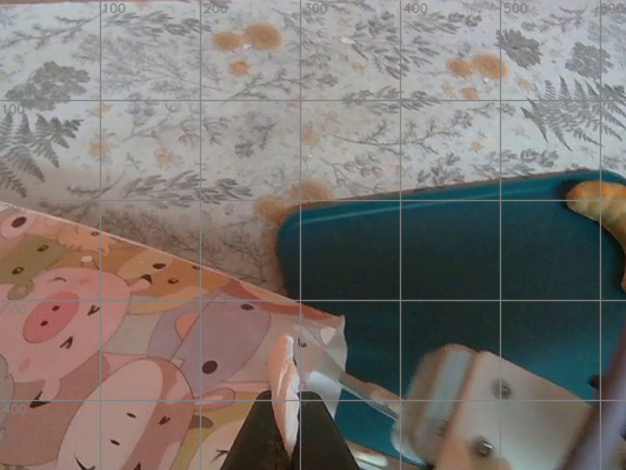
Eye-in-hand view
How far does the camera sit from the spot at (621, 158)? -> around 22.4in
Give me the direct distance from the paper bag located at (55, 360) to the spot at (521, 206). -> around 16.8in
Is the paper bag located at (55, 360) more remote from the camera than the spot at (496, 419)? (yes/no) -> yes
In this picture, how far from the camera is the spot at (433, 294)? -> around 17.2in
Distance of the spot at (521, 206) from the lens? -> around 19.8in
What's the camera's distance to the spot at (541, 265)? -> around 18.7in
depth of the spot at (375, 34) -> around 22.8in
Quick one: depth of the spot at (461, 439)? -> around 6.4in
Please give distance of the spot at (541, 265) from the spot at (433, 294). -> around 4.4in
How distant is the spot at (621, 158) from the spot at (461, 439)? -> around 20.4in
